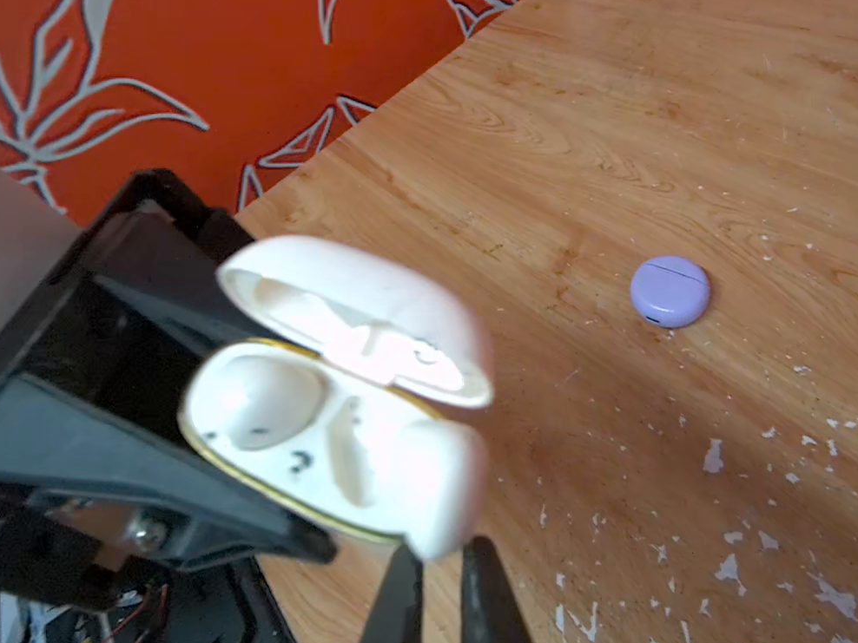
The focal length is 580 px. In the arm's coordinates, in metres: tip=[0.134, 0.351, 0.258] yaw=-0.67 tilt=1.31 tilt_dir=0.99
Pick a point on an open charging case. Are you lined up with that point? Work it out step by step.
Open charging case: at (442, 471)
Where the gripper would land if lowered straight down: (436, 569)
Gap right in the picture ≈ 0.005 m
Gap up in the picture ≈ 0.010 m
Picture right, in the arm's axes = (cos(yaw), sin(yaw)) = (cos(-0.67), sin(-0.67)) = (0.784, -0.621)
Picture up, in the arm's axes = (-sin(yaw), cos(yaw)) = (0.621, 0.784)
Move = gap right * picture right + gap up * picture up = 0.005 * (0.784, -0.621) + 0.010 * (0.621, 0.784) = (0.010, 0.005) m
Target = tip + move = (0.134, 0.351) + (0.010, 0.005) = (0.144, 0.356) m
Length of the move = sqrt(0.010^2 + 0.005^2) = 0.011 m
Lined up (within 0.02 m)? 0.011 < 0.02, so yes
